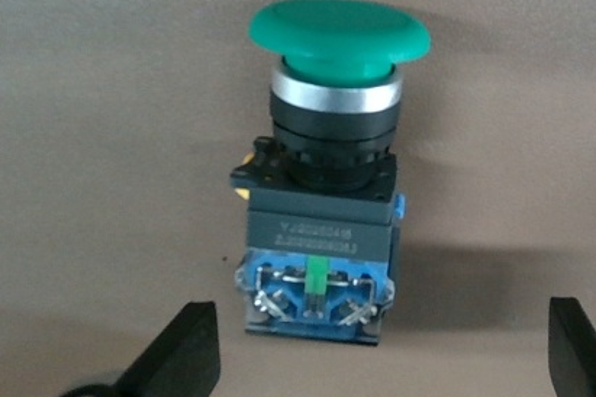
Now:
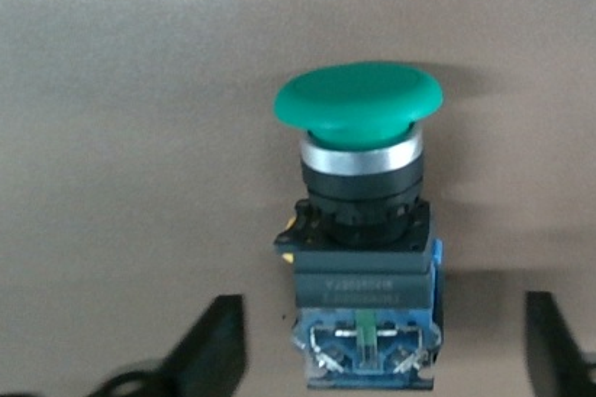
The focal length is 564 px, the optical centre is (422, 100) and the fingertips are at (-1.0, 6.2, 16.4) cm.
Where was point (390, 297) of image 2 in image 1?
[348, 246]
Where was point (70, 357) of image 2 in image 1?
out of view
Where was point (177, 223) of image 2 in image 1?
[120, 147]
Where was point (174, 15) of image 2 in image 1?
out of view
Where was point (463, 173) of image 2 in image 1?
[434, 130]
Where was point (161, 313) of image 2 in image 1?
[91, 242]
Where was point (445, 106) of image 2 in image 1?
[430, 55]
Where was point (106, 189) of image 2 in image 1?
[43, 100]
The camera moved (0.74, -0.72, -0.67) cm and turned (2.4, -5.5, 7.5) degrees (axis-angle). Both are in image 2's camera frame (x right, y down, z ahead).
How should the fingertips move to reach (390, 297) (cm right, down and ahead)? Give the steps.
In image 1: (348, 246)
Lens distortion: small
Without the rotation = (348, 246) rotated by (-2.4, 5.5, -7.5) degrees = (423, 275)
Parallax in x = 423 − 390 = 33 px
Pixels from centre = 423 − 422 = 1 px
Depth = (focal length × move right − pixels from centre × move ahead) / parallax = (564 × 0.74 − 1 × (-0.67)) / 33 = (417.36 − (-0.67)) / 33 = 418.03 / 33 = 12.7 cm
Right of the camera = (x − centre x) × depth / focal length = (390 − 422) × 12.7 / 564 = -0.7 cm
Down from the camera = (y − centre y) × depth / focal length = (297 − 100) × 12.7 / 564 = 4.4 cm
From the fingertips = (right, down, depth) − fingertips = (-0.7, 4.4, 12.7) − (-1.0, 6.2, 16.4) = (0.3, -1.8, -3.7) cm
Between the fingers? no
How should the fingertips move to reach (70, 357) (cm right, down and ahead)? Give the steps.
In image 1: out of view, so can't triangulate
Depth by eye ≈ 17.4 cm
Right of the camera ≈ -11.0 cm
Down from the camera ≈ 8.0 cm
From the fingertips = (right, down, depth) − fingertips = (-11.0, 8.0, 17.4) − (-1.0, 6.2, 16.4) = (-10.0, 1.8, 1.0) cm
Between the fingers? no
